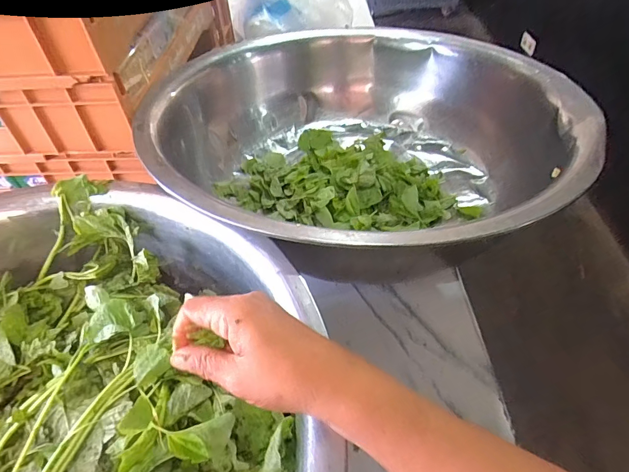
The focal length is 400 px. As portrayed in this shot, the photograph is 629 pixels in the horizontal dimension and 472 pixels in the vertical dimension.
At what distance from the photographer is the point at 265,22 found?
1.055m

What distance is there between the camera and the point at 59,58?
0.484 metres

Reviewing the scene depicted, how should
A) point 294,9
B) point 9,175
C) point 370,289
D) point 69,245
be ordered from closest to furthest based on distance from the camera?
1. point 69,245
2. point 370,289
3. point 9,175
4. point 294,9

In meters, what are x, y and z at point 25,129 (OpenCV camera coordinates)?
(-0.420, -0.154, 0.565)

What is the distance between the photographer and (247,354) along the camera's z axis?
25.2 cm

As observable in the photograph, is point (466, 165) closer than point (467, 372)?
No

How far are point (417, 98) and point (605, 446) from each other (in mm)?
1196

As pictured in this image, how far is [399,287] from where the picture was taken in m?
0.558

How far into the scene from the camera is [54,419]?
0.349 metres

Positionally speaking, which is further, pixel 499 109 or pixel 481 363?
pixel 499 109

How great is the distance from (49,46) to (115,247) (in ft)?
0.841

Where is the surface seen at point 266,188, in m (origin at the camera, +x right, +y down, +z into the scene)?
(-0.081, -0.079, 0.666)

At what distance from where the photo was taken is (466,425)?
25.5 cm

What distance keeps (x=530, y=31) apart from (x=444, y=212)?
214.9 cm

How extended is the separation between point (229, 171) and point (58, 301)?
1.169 feet

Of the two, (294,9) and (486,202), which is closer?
(486,202)

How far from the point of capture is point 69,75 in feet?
1.635

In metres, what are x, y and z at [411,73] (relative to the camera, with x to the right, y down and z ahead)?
(0.184, -0.310, 0.777)

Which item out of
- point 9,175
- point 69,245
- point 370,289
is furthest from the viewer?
point 9,175

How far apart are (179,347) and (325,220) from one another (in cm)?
35.4

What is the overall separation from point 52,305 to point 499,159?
676mm

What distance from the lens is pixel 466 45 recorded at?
0.727 m

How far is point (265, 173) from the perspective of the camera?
693 mm
